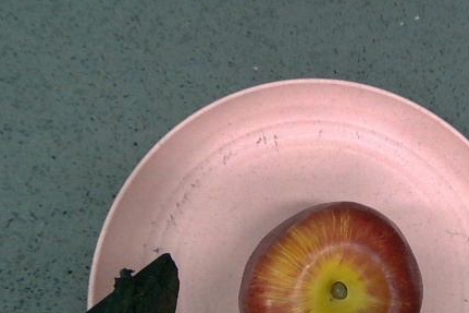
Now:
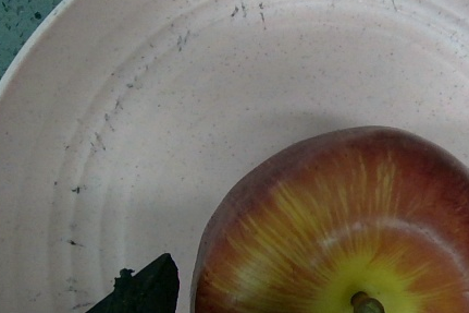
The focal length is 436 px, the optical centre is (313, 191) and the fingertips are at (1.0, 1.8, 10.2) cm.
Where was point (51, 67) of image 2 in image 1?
[152, 174]
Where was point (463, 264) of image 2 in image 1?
[384, 263]
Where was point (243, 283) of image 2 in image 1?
[275, 273]
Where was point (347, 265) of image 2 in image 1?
[327, 265]
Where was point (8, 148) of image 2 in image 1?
[123, 222]
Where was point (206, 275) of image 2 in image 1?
[254, 274]
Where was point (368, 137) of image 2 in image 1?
[337, 204]
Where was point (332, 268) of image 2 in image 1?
[320, 266]
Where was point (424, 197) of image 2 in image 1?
[364, 230]
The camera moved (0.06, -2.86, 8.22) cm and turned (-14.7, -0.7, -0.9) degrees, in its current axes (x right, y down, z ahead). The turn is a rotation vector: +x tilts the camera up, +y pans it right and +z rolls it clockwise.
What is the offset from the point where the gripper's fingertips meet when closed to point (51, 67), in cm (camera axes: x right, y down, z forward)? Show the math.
In image 1: (152, 174)
Lens distortion: small
Corrected for the turn = (152, 174) rotated by (14.7, 0.7, 0.9) degrees = (152, 56)
Parallax in x = 152 − 51 = 101 px
Pixels from centre = 152 − 313 = -161 px
Depth = (focal length × move right − pixels from centre × move ahead) ÷ parallax = (436 × 0.06 − (-161) × 8.22) ÷ 101 = (26.16 − (-1323.42)) ÷ 101 = 1349.58 ÷ 101 = 13.4 cm
Right of the camera = (x − centre x) × depth ÷ focal length = (51 − 313) × 13.4 ÷ 436 = -8.1 cm
Down from the camera = (y − centre y) × depth ÷ focal length = (67 − 191) × 13.4 ÷ 436 = -3.8 cm
Offset = (right, down, depth) − fingertips = (-8.1, -3.8, 13.4) − (1.0, 1.8, 10.2) = (-9.1, -5.6, 3.2) cm
Between the fingers? no
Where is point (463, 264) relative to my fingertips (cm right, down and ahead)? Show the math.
In image 1: (384, 263)
Lens distortion: small
Corrected for the turn = (384, 263) rotated by (14.7, 0.7, 0.9) degrees = (389, 152)
Parallax in y = 152 − 264 = -112 px
Pixels from centre = 152 − 191 = -39 px
Depth = (focal length × move down − pixels from centre × move ahead) ÷ parallax = (436 × (-2.86) − (-39) × 8.22) ÷ (-112) = (-1246.96 − (-320.58)) ÷ (-112) = -926.38 ÷ (-112) = 8.3 cm
Right of the camera = (x − centre x) × depth ÷ focal length = (463 − 313) × 8.3 ÷ 436 = 2.9 cm
Down from the camera = (y − centre y) × depth ÷ focal length = (264 − 191) × 8.3 ÷ 436 = 1.4 cm
Offset = (right, down, depth) − fingertips = (2.9, 1.4, 8.3) − (1.0, 1.8, 10.2) = (1.9, -0.4, -1.9) cm
Between the fingers? maybe
